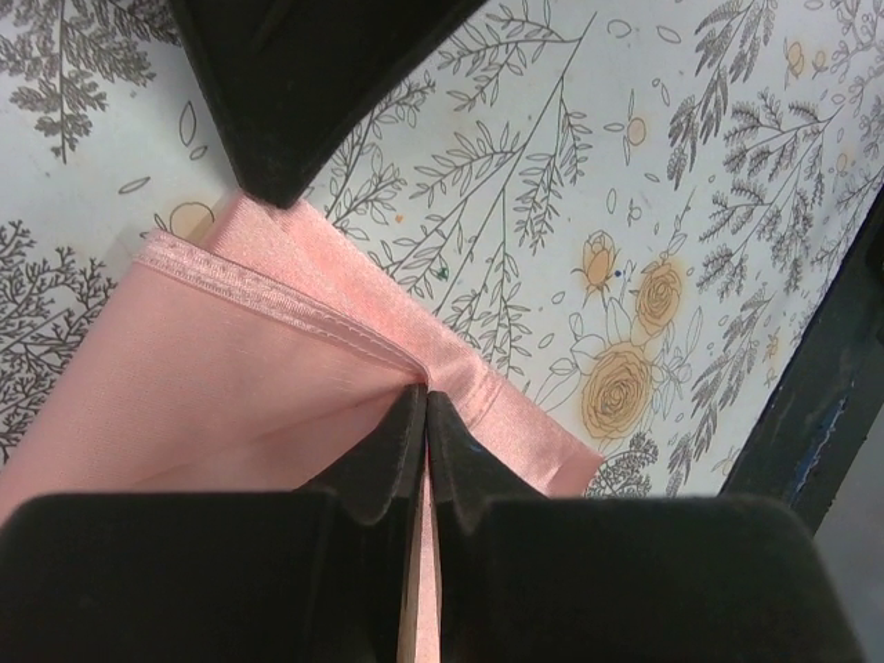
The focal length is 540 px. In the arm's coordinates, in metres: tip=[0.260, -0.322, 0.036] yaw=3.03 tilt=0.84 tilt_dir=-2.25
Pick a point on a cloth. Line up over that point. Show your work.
Cloth: at (246, 355)
Where the gripper would land: (398, 386)
Gap right in the image ≈ -0.046 m
Gap up in the image ≈ 0.017 m
Image right, in the arm's axes = (cos(yaw), sin(yaw)) = (cos(3.03), sin(3.03)) = (-0.994, 0.111)
Image up, in the arm's axes = (-sin(yaw), cos(yaw)) = (-0.111, -0.994)
Move = gap right · image right + gap up · image up = -0.046 · (-0.994, 0.111) + 0.017 · (-0.111, -0.994) = (0.044, -0.022) m
New position = tip + move = (0.260, -0.322) + (0.044, -0.022) = (0.304, -0.344) m
Distance to move = √(0.044² + (-0.022)²) = 0.049 m
Lined up to begin with (within 0.02 m)? 0.049 ≥ 0.02, so no
